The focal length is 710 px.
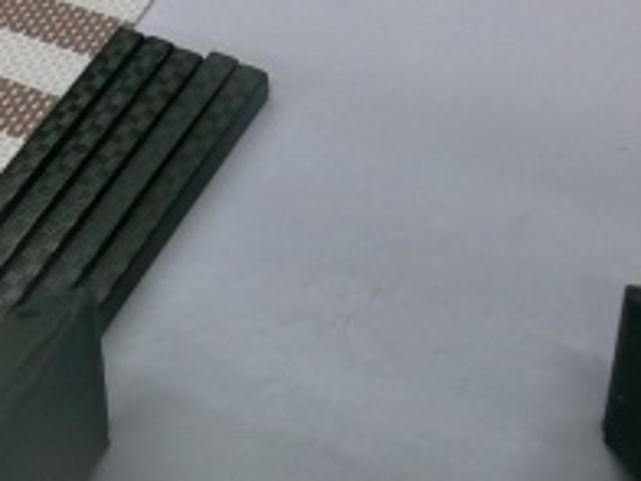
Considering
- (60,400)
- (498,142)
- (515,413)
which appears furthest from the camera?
(498,142)

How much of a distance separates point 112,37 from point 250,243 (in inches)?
2.02

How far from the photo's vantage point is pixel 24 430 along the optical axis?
2.60 inches

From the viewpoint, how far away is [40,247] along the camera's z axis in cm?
11.1

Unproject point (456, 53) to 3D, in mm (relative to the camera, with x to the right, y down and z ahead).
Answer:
(26, -36, 142)

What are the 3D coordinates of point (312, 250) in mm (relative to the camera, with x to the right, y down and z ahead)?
(-1, 2, 117)

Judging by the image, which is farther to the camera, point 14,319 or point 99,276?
point 99,276

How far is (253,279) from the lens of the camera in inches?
4.50

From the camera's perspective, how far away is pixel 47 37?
0.142 m

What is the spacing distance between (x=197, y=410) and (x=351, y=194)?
4.5 cm

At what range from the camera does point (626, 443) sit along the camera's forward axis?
0.315ft

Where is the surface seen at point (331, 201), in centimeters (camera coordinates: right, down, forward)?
(0.2, -0.7, 12.3)

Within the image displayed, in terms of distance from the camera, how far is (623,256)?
11.8 cm

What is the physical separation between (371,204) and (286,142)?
0.020 m

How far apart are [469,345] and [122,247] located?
0.185 feet

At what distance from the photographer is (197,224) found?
120 millimetres

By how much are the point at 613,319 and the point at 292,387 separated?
0.169 feet

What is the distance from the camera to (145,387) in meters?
0.104

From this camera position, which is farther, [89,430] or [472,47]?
[472,47]

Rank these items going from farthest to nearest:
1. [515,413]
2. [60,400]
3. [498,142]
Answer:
[498,142]
[515,413]
[60,400]

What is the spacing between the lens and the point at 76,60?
13.9 cm

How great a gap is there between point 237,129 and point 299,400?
2.00 inches

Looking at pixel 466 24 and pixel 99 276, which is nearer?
pixel 99 276
